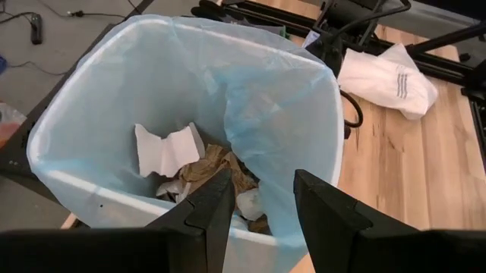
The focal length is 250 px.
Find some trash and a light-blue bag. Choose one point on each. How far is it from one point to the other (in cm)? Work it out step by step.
Trash: at (165, 154), depth ≈ 32.1 cm
Light-blue bag: at (176, 71), depth ≈ 27.8 cm
Offset in the image plane ≈ 10.0 cm
Depth offset = 32.1 - 27.8 = 4.3 cm
Straight-line distance = sqrt(offset in the image plane^2 + depth offset^2) = sqrt(10.0^2 + 4.3^2) = 10.9 cm
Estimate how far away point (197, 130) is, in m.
0.347
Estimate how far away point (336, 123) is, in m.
0.215
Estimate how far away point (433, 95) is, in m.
0.628
